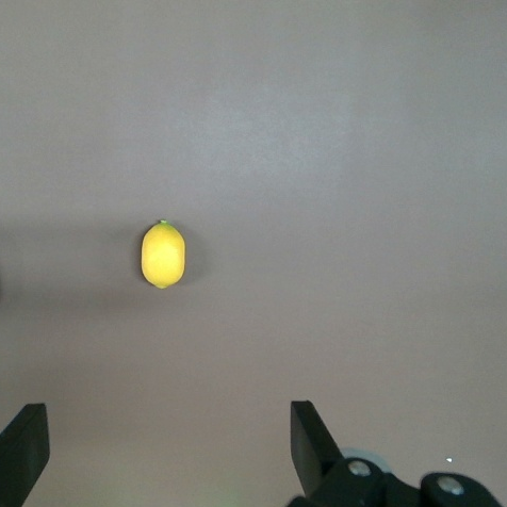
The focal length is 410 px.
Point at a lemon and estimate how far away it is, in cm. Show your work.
Pixel: (163, 255)
Endpoints: (163, 221), (163, 288)
Apparent span = 288 - 221 = 67 px
Actual span ≈ 9.0 cm
Distance from the camera = focal length * actual span / apparent span = 410 * 9.0 / 67 = 55.1 cm
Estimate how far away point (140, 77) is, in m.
0.550
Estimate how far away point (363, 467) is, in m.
0.104
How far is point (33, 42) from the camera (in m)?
0.537
